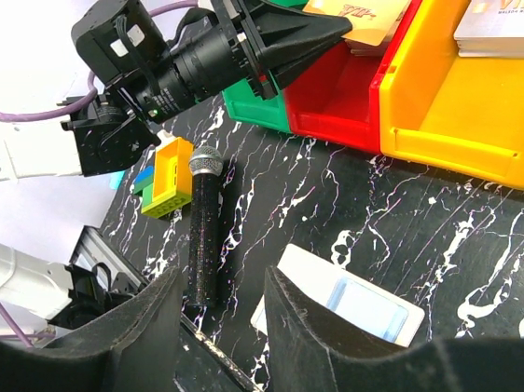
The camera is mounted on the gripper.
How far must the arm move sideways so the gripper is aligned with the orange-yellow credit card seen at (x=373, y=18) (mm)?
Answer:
128 mm right.
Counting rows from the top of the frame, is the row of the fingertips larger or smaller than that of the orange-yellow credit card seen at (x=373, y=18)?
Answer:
Larger.
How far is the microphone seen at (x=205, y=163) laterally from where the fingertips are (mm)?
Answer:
28 mm left.
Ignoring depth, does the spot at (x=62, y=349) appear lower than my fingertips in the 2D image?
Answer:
Yes.
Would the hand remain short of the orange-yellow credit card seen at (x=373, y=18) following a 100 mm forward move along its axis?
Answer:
Yes.
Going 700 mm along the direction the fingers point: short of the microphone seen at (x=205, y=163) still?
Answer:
No.
